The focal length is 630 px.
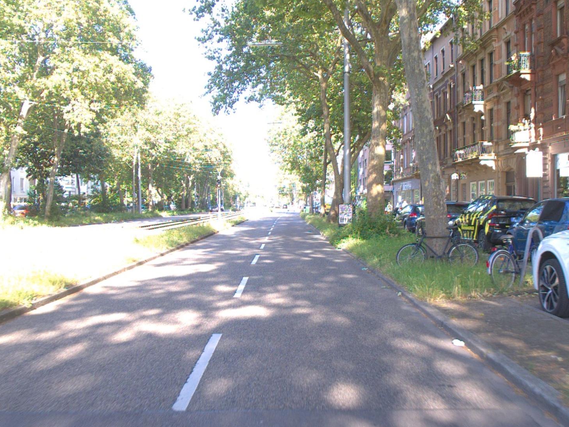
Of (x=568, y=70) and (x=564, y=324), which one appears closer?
(x=564, y=324)

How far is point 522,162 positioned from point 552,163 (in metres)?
4.21

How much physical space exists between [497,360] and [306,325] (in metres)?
2.85

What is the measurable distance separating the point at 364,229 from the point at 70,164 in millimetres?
49665

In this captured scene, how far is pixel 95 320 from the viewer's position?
28.1ft

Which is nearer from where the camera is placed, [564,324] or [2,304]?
[564,324]

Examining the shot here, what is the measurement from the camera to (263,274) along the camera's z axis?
14.3 m

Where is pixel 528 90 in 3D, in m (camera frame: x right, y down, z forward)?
(13.82, -6.62, 35.52)

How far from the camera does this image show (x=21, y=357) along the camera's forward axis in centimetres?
652

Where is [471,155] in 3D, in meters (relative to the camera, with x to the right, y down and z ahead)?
(13.29, -3.94, 44.68)

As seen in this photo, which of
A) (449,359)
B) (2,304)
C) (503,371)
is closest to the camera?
(503,371)

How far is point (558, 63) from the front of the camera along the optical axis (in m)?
30.9

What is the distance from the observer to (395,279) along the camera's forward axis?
40.5ft

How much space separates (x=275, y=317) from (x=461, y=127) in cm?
4240

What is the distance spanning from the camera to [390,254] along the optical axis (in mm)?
14800

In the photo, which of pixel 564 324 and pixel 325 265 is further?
pixel 325 265

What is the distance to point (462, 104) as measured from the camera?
47.5m

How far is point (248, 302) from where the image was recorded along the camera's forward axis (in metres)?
10.3

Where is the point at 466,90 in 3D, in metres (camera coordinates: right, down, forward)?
(13.57, -8.73, 46.88)

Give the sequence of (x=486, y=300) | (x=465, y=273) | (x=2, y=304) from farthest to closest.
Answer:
1. (x=465, y=273)
2. (x=486, y=300)
3. (x=2, y=304)

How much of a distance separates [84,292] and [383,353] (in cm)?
646

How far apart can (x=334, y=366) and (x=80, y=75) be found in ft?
130

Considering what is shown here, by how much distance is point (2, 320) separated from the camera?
8274 mm
